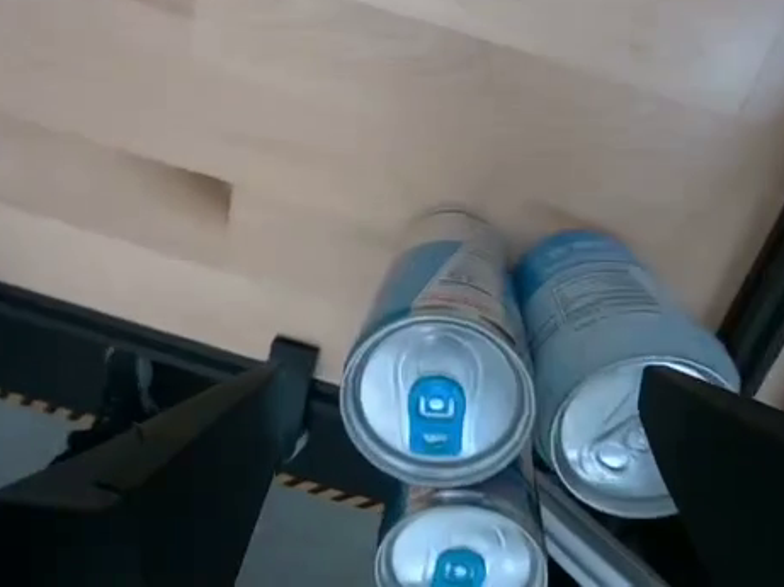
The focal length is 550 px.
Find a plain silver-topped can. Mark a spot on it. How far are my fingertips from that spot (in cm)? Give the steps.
Where the fingertips would meet: pixel (468, 378), depth: about 10.9 cm
Plain silver-topped can: pixel (463, 535), depth: about 16.4 cm
Ahead = object depth - fingertip depth = 16.4 - 10.9 = 5.5 cm
Right of the fingertips: about 0.4 cm
Down from the fingertips: about 5.6 cm
Distance = sqrt(ahead^2 + right^2 + down^2) = sqrt(5.5^2 + 0.4^2 + 5.6^2) = 7.9 cm
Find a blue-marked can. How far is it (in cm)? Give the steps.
Location: (609, 329)
Opposite edges: (536, 447), (677, 306)
Size in the image = sqrt((677 - 536)^2 + (447 - 306)^2) = 199 px
Real size: about 6.1 cm
Depth = focal length * real size / size in the image = 550 * 6.1 / 199 = 16.9 cm
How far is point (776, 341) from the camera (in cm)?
25.4
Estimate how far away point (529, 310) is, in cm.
20.4
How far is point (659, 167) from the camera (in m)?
0.25
